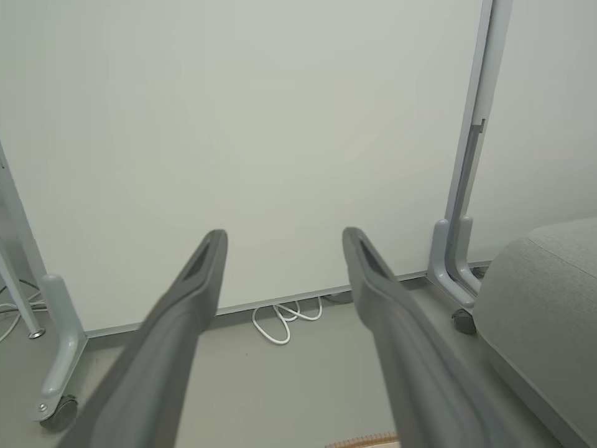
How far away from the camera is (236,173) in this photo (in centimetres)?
64.3

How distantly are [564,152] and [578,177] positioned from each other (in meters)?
0.12

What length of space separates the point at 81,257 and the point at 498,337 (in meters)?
0.86

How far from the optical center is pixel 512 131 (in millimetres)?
770

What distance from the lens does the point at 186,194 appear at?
635 mm

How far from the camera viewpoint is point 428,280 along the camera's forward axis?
992 millimetres

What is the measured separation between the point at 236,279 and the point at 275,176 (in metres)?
0.28

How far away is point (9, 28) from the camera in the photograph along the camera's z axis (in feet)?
1.48

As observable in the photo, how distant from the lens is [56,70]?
49.2 cm

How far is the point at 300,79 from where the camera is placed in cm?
59.7

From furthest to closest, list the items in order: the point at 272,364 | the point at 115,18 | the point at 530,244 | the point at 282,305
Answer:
the point at 282,305 → the point at 272,364 → the point at 530,244 → the point at 115,18

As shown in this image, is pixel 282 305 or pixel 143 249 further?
pixel 282 305

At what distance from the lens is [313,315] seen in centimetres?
85.5

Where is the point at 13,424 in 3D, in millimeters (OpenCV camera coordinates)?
(-577, 409, 584)

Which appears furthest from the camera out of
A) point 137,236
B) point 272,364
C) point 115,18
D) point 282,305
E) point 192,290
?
point 282,305

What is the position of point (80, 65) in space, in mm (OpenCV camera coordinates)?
(-376, -273, 498)

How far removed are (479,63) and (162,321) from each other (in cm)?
84.6

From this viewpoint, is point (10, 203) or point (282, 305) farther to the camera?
point (282, 305)

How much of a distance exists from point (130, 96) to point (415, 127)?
0.60 metres

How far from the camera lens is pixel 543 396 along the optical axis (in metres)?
0.49

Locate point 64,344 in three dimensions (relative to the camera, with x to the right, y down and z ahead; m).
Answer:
(-0.520, 0.269, 0.662)

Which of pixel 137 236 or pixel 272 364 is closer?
pixel 137 236

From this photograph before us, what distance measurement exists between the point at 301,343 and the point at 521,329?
0.46m
